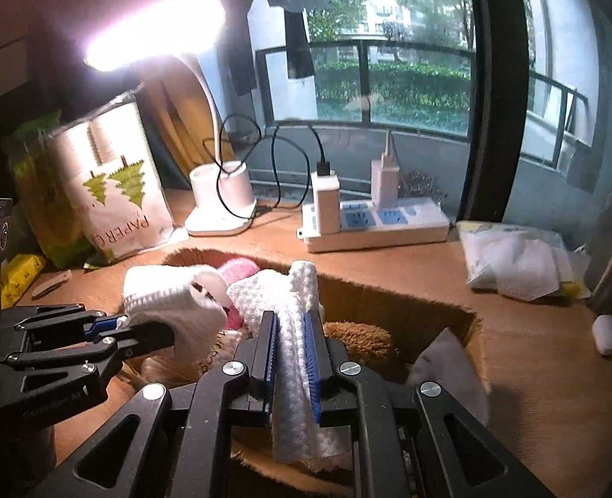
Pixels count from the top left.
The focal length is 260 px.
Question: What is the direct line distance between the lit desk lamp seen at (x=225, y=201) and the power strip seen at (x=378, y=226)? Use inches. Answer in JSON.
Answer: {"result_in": 8.4}

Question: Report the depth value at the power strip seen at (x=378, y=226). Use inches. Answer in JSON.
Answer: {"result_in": 11.9}

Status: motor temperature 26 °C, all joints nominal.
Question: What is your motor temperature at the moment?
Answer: 26 °C

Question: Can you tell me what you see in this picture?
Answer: I see black gripper jaws holding a white textured cloth over a cardboard box of soft items on a wooden desk, with a lit lamp, a power strip and a pack of paper cups near a window.

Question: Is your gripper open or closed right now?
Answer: Closed on a white cloth

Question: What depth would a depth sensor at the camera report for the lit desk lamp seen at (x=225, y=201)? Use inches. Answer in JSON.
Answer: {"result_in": 14.1}

